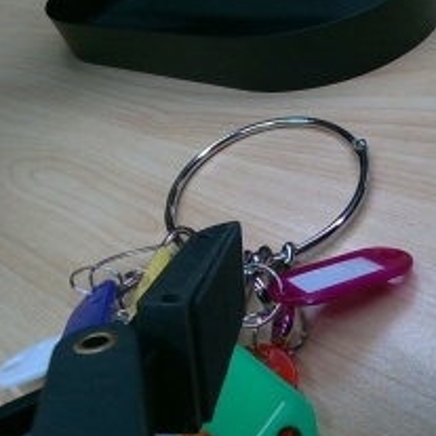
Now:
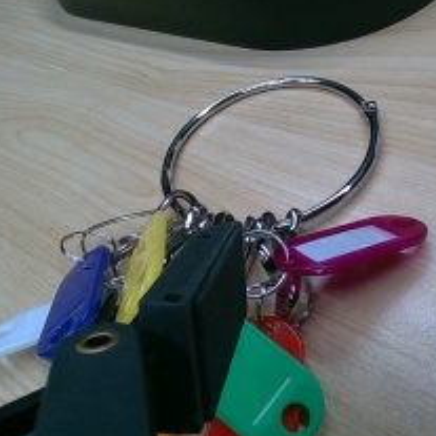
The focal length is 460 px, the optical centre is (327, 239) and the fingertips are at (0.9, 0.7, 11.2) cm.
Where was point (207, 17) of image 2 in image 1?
[208, 63]
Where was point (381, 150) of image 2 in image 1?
[370, 185]
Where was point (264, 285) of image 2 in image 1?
[260, 315]
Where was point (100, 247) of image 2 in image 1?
[107, 281]
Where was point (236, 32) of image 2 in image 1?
[237, 75]
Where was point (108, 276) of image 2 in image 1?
[114, 308]
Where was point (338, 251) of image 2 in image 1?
[331, 281]
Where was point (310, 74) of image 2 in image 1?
[304, 115]
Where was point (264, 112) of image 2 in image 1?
[261, 151]
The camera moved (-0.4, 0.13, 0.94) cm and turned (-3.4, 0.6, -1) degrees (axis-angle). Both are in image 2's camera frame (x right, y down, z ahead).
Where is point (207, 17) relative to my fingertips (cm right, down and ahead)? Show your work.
Same point in image 1: (208, 63)
Lens distortion: small
Without the rotation = (208, 63) rotated by (3.4, -0.6, 1) degrees = (203, 28)
Disparity in y = 28 - 17 = 11 px
Pixels from centre = 28 - 239 = -211 px
Depth = (focal length × move down - pixels from centre × move ahead) / disparity = (460 × 0.13 - (-211) × 0.94) / 11 = (59.8 - (-198.34)) / 11 = 258.14 / 11 = 23.5 cm
Right of the camera = (x - centre x) × depth / focal length = (207 - 327) × 23.5 / 460 = -6.1 cm
Down from the camera = (y - centre y) × depth / focal length = (17 - 239) × 23.5 / 460 = -11.3 cm
Offset = (right, down, depth) - fingertips = (-6.1, -11.3, 23.5) - (0.9, 0.7, 11.2) = (-7.0, -12.0, 12.3) cm
Between the fingers? no
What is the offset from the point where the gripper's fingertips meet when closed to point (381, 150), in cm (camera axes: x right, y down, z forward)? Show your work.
Same point in image 1: (370, 185)
Lens distortion: small
Without the rotation = (370, 185) rotated by (3.4, -0.6, 1) degrees = (367, 158)
Disparity in x = 367 - 381 = -14 px
Pixels from centre = 367 - 327 = 40 px
Depth = (focal length × move right - pixels from centre × move ahead) / disparity = (460 × (-0.4) - 40 × 0.94) / (-14) = (-184 - 37.6) / (-14) = -221.6 / (-14) = 15.8 cm
Right of the camera = (x - centre x) × depth / focal length = (381 - 327) × 15.8 / 460 = 1.9 cm
Down from the camera = (y - centre y) × depth / focal length = (150 - 239) × 15.8 / 460 = -3.1 cm
Offset = (right, down, depth) - fingertips = (1.9, -3.1, 15.8) - (0.9, 0.7, 11.2) = (1.0, -3.8, 4.6) cm
Between the fingers? no
